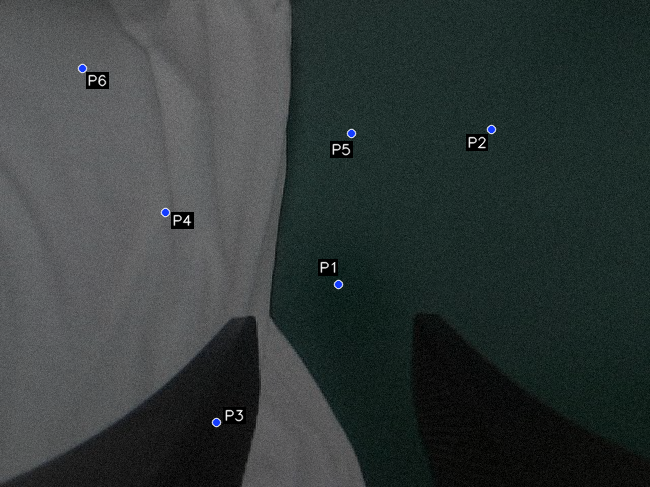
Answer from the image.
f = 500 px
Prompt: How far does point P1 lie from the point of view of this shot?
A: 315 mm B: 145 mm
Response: A

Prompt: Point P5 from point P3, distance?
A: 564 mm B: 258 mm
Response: B

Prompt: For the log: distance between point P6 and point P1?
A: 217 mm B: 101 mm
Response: A

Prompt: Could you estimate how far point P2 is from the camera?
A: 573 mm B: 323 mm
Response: B

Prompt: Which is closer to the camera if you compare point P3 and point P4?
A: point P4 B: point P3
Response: B

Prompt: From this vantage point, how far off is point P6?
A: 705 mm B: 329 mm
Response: B

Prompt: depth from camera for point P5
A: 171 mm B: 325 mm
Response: B

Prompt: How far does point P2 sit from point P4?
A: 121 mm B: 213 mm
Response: B

